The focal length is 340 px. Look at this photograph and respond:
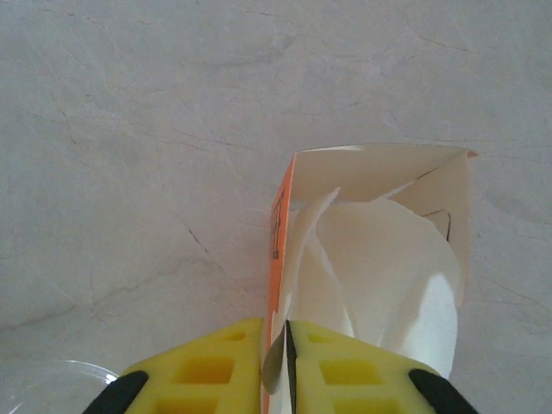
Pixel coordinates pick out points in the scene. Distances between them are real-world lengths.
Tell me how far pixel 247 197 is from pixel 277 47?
98mm

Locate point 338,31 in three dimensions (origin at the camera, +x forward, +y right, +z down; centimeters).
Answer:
(21.8, 4.3, -11.4)

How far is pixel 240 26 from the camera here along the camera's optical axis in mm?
215

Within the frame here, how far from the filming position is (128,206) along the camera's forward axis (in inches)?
7.68

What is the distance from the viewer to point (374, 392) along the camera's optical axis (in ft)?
0.19

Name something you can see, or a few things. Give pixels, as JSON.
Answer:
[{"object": "open orange-and-white filter box", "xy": [379, 172]}]

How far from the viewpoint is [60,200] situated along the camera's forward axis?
0.19m

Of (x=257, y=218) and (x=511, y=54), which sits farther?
(x=511, y=54)

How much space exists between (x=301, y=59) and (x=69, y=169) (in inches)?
6.12

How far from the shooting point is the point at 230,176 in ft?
0.66

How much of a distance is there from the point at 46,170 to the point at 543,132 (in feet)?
1.01

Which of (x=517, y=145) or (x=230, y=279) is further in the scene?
(x=517, y=145)

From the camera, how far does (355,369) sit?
7.0 cm

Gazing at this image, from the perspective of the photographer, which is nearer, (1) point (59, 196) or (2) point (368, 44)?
(1) point (59, 196)

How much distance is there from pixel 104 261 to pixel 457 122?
0.23m

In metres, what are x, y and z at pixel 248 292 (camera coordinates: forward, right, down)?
(0.192, -0.013, 0.048)

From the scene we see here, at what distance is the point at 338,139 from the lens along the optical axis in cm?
20.8

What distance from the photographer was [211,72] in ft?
0.69
